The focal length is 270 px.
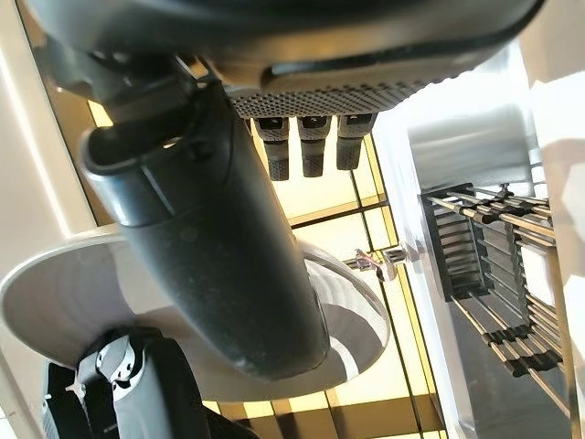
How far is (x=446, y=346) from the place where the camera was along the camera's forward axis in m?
0.540

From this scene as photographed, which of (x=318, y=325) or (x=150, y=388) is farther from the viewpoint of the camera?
(x=150, y=388)

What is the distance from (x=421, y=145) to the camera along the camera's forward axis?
0.513 m

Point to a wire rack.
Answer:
[493, 274]

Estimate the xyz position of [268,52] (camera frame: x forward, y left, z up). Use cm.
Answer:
(4.7, 0.4, 3.0)

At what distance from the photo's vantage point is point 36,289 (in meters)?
0.156

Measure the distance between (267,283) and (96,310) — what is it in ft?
0.535

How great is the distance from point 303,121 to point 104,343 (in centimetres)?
18.8

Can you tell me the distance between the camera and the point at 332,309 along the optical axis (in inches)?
6.80

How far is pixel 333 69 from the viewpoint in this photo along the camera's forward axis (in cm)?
5.5

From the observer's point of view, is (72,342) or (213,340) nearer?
(213,340)

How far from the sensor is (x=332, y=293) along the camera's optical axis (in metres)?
0.163

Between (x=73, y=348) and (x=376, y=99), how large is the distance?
0.232m

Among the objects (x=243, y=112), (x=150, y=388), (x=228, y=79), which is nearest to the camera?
(x=228, y=79)

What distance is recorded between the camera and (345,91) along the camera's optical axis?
0.233 feet

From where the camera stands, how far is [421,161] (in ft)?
1.699

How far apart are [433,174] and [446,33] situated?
0.533m

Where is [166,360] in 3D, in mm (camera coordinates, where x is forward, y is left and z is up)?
(145, 66, -70)
